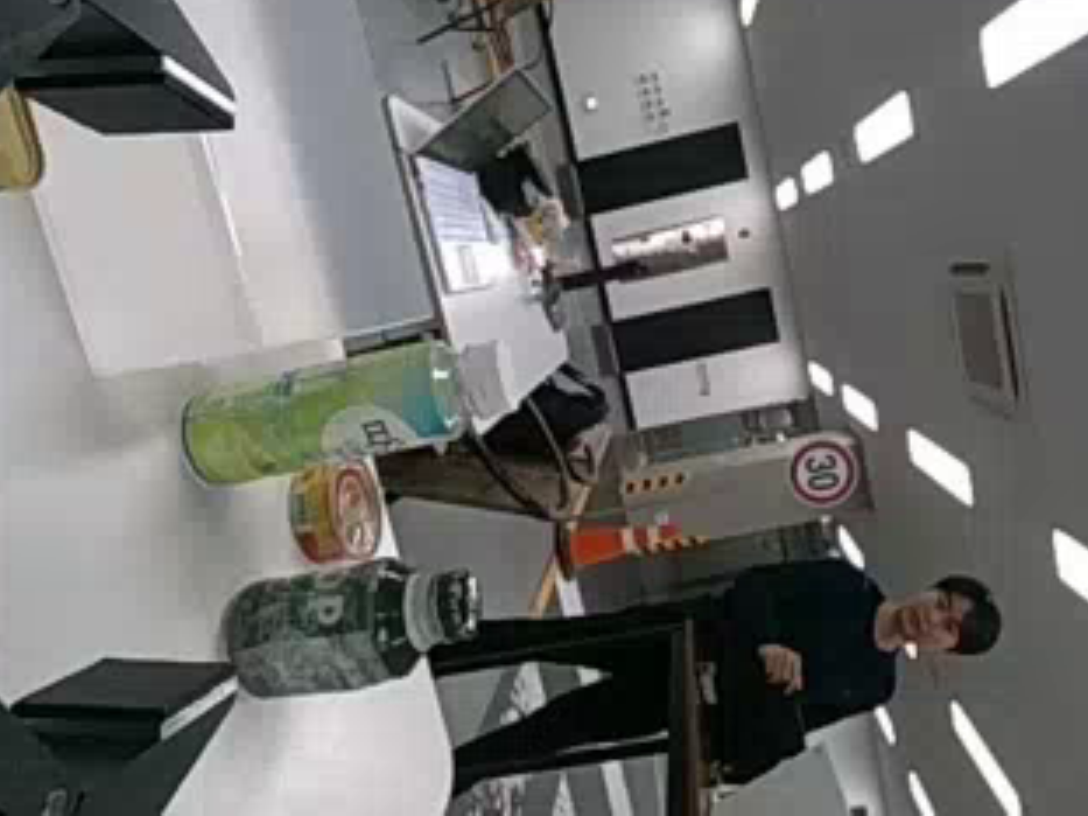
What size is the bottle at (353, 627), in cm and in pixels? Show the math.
Real span ≈ 13.5 cm
Edges: (230, 650), (478, 604)
Apparent span = √((478 - 230)² + (650 - 604)²) = 252 px
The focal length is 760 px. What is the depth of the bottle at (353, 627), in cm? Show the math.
Distance = focal length × real span / apparent span = 760 × 13.5 / 252 = 40.7 cm
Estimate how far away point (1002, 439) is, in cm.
419.9
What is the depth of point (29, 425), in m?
0.316
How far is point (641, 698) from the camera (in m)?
2.164
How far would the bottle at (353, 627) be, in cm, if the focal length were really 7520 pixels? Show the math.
Distance = focal length × real span / apparent span = 7520 × 13.5 / 252 = 402.9 cm
